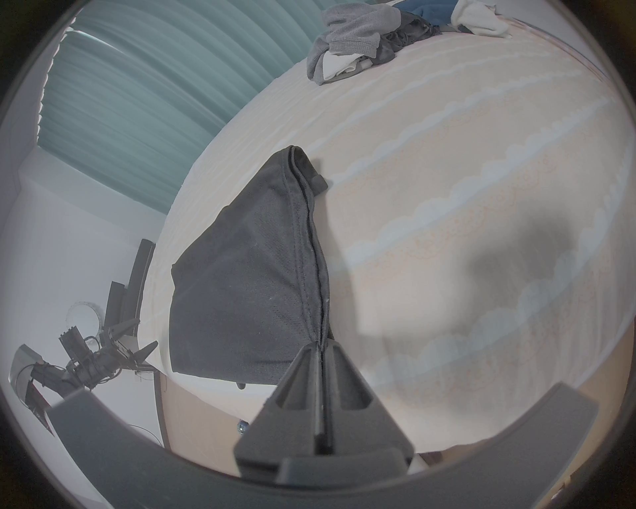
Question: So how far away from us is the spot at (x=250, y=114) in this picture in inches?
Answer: Approximately 21.3 inches

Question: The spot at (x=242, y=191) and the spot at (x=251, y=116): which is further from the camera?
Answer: The spot at (x=251, y=116)

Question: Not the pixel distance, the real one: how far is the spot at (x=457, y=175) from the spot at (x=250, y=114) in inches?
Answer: Approximately 30.3 inches

